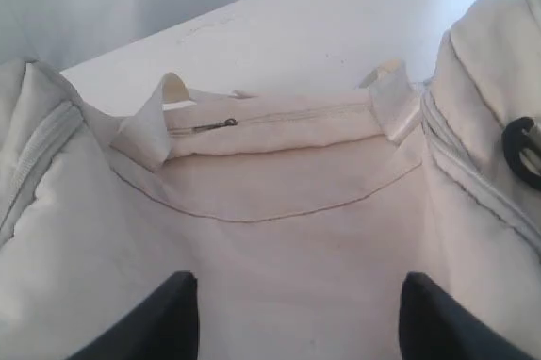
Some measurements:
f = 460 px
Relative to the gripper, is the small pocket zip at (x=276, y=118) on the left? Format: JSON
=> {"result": true}
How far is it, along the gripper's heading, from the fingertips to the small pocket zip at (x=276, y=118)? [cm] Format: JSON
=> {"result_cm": 29.3}
